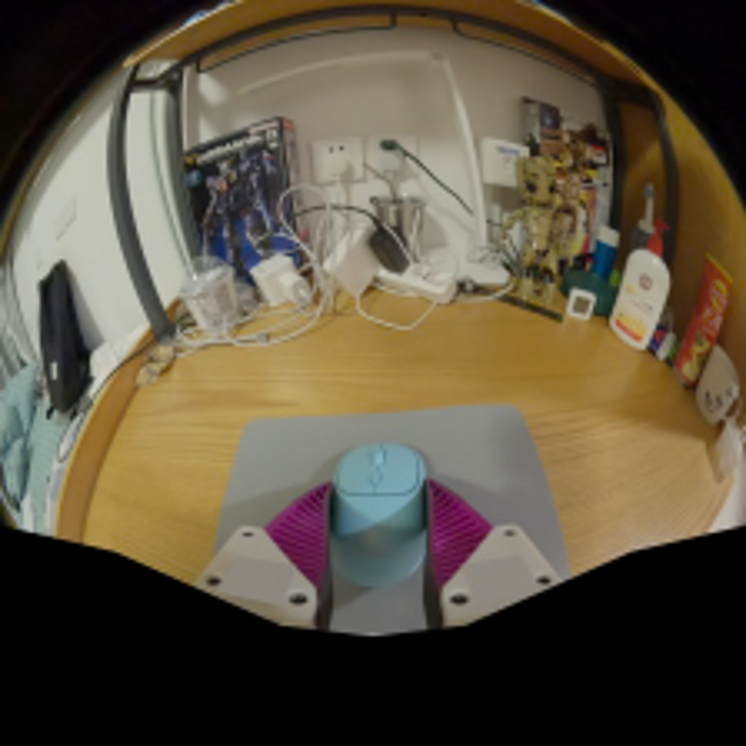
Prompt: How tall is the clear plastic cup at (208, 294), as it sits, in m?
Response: 0.099

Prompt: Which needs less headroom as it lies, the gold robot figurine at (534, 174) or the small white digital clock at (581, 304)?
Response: small white digital clock

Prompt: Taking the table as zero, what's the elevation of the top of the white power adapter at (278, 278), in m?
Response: 0.062

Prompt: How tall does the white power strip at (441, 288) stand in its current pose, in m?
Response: 0.039

